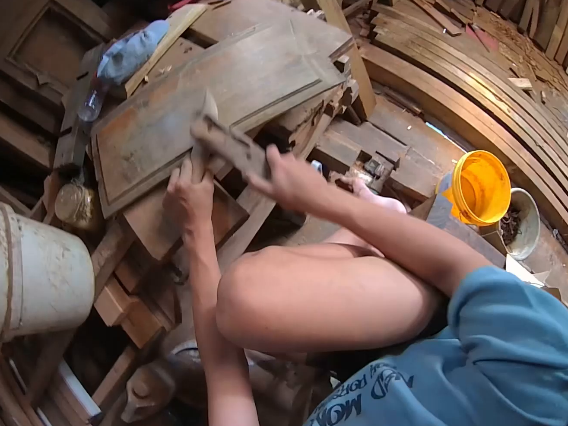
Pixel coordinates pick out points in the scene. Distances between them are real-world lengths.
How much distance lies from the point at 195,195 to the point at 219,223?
6.8 centimetres

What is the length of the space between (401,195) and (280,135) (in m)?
0.704

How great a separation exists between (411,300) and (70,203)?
2.294 ft

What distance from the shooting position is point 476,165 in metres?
0.883

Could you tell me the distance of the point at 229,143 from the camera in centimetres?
42.7

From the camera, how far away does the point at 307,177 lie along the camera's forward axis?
39.6 cm

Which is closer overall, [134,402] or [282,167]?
[282,167]

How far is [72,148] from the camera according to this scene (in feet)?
1.618

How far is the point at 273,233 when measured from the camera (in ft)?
3.758

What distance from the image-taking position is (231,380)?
1.066 feet

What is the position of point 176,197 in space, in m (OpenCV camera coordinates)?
(-0.172, -0.024, 0.404)

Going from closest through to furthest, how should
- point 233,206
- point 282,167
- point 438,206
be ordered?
point 282,167 < point 233,206 < point 438,206

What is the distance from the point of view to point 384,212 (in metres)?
0.323

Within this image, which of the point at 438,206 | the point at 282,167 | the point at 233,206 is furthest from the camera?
the point at 438,206

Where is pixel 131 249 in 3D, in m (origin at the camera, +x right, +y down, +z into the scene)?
(-0.385, 0.096, 0.595)

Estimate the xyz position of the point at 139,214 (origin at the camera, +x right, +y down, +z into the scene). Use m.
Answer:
(-0.289, 0.005, 0.479)

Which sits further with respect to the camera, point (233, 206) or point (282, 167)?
point (233, 206)

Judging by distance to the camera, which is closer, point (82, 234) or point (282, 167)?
point (282, 167)

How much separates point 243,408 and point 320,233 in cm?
86.4

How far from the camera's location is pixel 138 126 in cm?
50.0

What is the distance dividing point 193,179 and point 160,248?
0.152 meters

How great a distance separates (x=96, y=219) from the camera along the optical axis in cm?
55.4

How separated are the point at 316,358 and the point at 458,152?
124.9 centimetres
